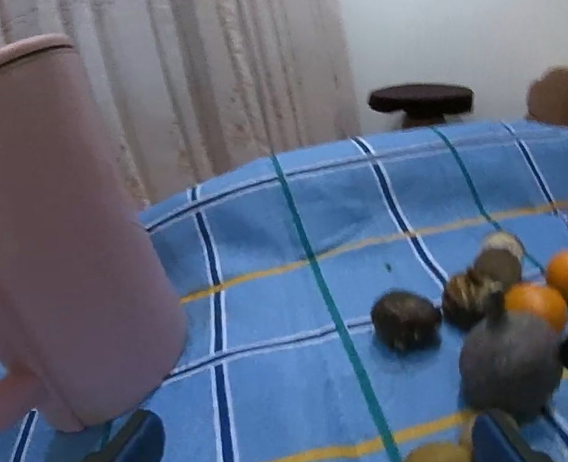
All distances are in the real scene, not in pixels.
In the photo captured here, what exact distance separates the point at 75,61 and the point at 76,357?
0.534ft

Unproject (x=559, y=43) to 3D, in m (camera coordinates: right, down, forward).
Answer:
(1.706, -1.362, 1.708)

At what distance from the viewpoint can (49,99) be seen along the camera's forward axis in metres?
0.15

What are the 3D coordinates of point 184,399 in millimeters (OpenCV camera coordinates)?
(-59, 93, 191)

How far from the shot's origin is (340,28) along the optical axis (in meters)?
2.19

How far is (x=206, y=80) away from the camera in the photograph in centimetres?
119.4

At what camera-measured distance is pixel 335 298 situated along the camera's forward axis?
0.24m

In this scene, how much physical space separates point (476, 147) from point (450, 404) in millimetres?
250

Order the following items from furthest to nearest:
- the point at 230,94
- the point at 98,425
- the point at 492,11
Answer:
the point at 492,11, the point at 230,94, the point at 98,425

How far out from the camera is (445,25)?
6.595 feet

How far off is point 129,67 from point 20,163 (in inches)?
38.61

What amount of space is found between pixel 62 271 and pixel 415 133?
0.31m

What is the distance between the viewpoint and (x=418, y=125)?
193.7 cm

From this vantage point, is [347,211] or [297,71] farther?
[297,71]

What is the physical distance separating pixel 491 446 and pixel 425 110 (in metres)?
2.02

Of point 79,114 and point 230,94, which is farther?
point 230,94

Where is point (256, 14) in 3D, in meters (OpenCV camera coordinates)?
(-0.138, -0.962, 1.432)

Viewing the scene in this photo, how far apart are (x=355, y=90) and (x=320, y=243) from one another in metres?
2.44

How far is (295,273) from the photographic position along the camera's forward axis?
27.2cm

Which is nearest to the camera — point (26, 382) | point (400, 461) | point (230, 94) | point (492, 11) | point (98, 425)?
point (400, 461)

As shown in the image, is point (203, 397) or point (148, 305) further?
point (148, 305)

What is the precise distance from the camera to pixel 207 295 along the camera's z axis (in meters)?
0.28

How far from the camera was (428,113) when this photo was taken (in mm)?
1849
